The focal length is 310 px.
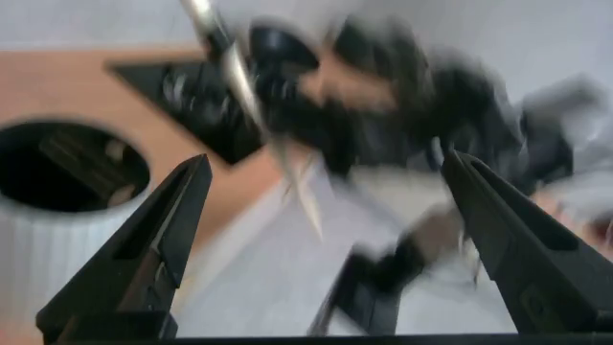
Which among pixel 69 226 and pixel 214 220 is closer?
pixel 69 226

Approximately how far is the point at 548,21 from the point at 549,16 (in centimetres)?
2.3

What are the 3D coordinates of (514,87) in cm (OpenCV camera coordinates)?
(123.1, -52.6, 180.3)

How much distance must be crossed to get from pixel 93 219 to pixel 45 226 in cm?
3.6

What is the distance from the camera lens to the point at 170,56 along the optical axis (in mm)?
954

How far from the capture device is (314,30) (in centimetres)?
172.1

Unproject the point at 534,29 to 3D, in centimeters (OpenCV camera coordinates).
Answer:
(123.9, -79.8, 165.0)

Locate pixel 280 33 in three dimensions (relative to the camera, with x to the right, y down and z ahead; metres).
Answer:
(-0.089, -0.519, 1.117)

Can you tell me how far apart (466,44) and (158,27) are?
1706 mm

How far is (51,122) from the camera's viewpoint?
1.007 ft

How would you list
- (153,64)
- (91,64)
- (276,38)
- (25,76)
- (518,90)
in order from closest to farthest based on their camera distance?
(25,76) < (91,64) < (153,64) < (276,38) < (518,90)

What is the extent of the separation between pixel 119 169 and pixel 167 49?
81.8 cm

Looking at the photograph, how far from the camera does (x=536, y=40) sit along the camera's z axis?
164.7cm

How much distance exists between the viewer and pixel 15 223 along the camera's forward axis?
0.26 meters

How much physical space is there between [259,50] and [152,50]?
36.2 cm

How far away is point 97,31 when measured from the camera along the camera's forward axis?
81.5 cm

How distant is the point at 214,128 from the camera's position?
81.3 cm

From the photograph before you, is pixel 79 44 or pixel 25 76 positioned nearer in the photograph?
pixel 25 76

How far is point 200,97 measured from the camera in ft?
2.89

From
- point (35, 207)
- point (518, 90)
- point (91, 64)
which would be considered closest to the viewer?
point (35, 207)

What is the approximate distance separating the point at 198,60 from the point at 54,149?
32.25 inches

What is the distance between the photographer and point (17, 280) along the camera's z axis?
31.0 centimetres

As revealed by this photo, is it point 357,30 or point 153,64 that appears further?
point 357,30
